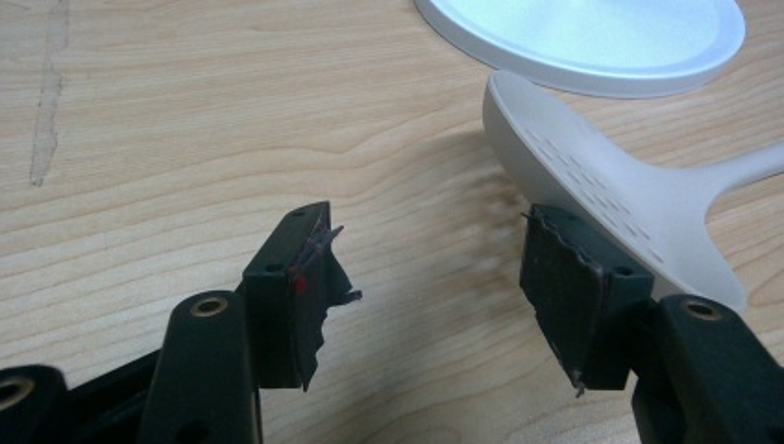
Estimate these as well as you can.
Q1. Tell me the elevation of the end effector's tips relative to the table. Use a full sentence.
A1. The tool tip's height over the table is 34mm.

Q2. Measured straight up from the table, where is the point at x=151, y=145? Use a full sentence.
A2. Measured up from the table, the point at x=151, y=145 is at 0mm.

